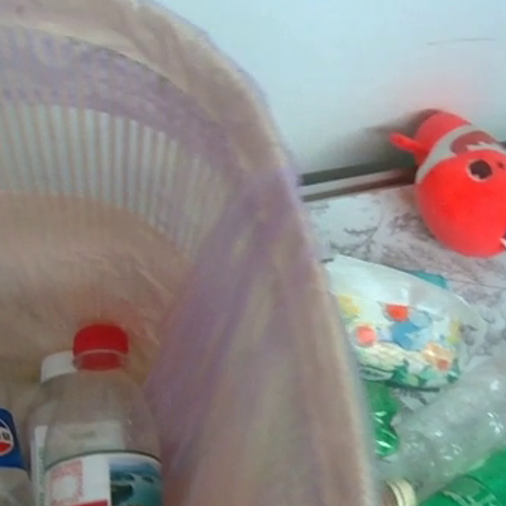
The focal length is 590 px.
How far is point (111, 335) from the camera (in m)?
0.356
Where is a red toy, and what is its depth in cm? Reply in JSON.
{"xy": [476, 188], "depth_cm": 50.1}
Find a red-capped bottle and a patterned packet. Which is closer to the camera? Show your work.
Red-capped bottle: at (96, 442), depth ≈ 31.3 cm
Patterned packet: at (398, 323), depth ≈ 45.9 cm
Comparison: 31.3 < 45.9
Answer: red-capped bottle
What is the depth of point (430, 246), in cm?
58.1
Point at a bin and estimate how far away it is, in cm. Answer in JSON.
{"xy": [260, 352], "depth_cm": 19.3}
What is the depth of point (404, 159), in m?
0.643
